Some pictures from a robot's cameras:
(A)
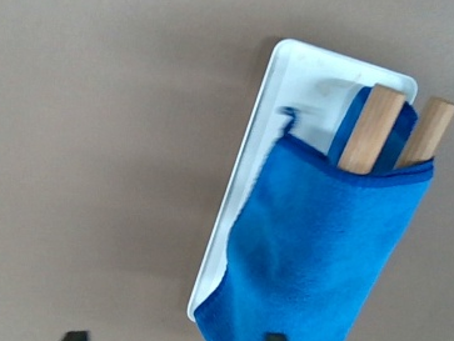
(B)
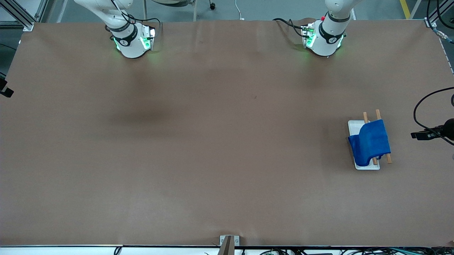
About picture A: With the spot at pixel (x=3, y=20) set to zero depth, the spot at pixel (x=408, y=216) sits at -7 cm.
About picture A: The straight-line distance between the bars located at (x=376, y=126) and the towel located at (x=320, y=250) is 7 cm.
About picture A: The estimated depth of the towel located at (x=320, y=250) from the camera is 26 cm.
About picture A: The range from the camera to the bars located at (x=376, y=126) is 23 cm.
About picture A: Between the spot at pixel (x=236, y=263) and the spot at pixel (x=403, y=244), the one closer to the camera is the spot at pixel (x=236, y=263).
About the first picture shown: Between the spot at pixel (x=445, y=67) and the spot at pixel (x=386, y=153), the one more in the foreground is the spot at pixel (x=386, y=153).
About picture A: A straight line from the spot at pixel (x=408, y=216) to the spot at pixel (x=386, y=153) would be 4 cm long.
